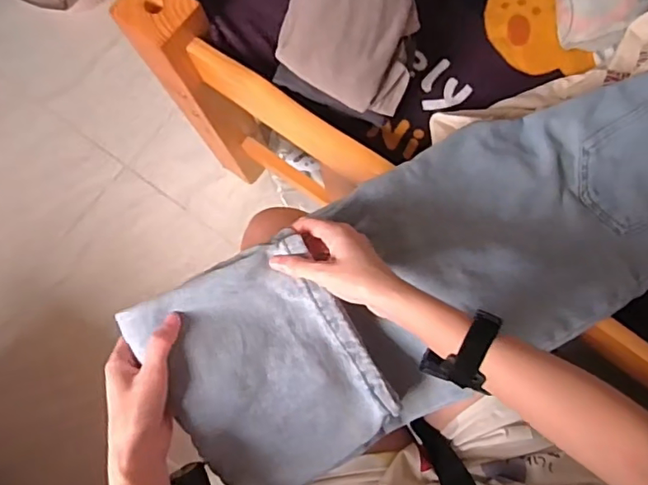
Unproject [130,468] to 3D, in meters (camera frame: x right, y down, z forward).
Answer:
(-0.143, 0.174, 0.432)

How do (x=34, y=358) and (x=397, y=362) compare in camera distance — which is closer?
(x=397, y=362)

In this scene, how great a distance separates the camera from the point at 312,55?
0.562 m

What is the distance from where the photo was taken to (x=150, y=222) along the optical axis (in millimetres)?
1091

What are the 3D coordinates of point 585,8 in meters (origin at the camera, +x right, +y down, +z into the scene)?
(0.330, -0.294, 0.647)

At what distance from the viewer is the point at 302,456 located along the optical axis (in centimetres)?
49.0

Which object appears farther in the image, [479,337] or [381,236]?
[381,236]

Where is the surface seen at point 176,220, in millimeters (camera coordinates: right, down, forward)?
(-265, -37, 1087)

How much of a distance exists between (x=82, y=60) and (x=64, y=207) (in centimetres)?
28.7

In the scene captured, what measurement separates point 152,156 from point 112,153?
2.85 inches

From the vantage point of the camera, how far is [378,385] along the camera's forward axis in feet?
1.623

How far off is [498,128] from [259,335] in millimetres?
339

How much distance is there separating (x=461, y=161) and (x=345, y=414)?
0.288m

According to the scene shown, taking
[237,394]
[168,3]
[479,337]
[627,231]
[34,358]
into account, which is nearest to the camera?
[479,337]

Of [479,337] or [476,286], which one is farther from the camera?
[476,286]

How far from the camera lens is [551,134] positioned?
22.72 inches

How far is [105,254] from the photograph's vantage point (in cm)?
108.7

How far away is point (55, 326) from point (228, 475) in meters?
0.698

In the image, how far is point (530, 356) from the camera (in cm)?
37.9

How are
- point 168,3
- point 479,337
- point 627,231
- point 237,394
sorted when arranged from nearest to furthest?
1. point 479,337
2. point 237,394
3. point 627,231
4. point 168,3

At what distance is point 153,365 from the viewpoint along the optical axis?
0.459 m

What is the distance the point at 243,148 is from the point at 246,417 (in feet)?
1.840

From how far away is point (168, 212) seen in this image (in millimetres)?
1087
